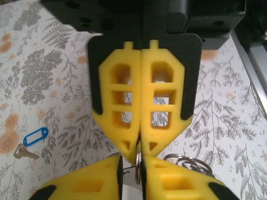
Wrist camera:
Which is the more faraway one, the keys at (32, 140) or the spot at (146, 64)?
keys at (32, 140)
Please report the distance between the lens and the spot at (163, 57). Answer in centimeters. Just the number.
8.3
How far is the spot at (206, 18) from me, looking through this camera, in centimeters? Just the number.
10.0
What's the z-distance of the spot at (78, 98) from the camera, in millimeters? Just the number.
346
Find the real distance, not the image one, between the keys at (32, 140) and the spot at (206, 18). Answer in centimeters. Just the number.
33.5
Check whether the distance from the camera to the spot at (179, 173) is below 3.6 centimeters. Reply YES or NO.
NO
